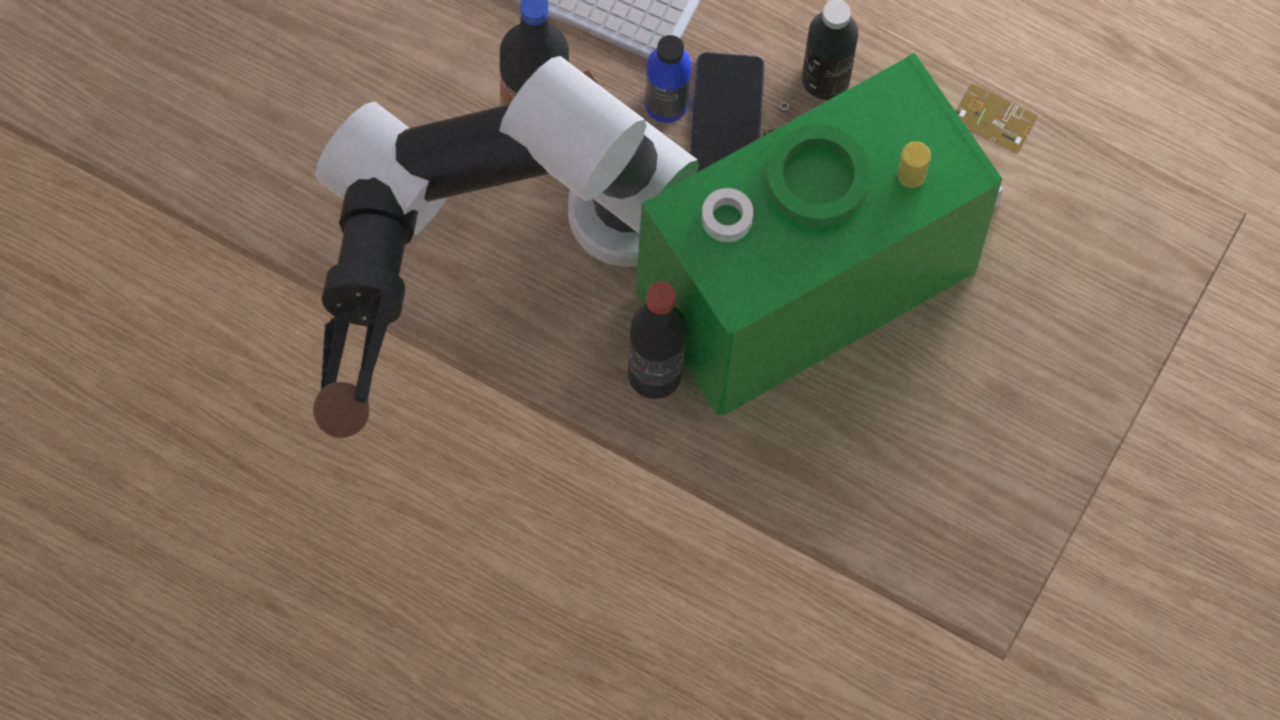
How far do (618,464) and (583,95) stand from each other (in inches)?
46.04

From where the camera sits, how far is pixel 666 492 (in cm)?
503.8

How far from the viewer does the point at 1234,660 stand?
497.6 centimetres

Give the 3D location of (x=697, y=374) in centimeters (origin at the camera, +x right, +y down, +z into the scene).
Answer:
(6.3, 1.6, 429.3)

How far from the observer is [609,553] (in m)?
5.006

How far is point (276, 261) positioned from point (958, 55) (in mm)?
1271

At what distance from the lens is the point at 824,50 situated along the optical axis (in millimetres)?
4338

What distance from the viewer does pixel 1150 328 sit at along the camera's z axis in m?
4.360

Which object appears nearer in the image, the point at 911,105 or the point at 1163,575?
the point at 911,105

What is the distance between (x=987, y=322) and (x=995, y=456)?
158 mm

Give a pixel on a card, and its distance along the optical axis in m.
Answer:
(995, 118), 4.447 m

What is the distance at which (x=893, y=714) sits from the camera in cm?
493.9

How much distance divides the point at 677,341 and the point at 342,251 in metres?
0.394

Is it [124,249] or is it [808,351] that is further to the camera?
[124,249]

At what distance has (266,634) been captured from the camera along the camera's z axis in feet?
16.259

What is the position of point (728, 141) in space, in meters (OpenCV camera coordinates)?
(0.100, -0.247, 4.420)

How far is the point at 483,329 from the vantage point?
4339mm
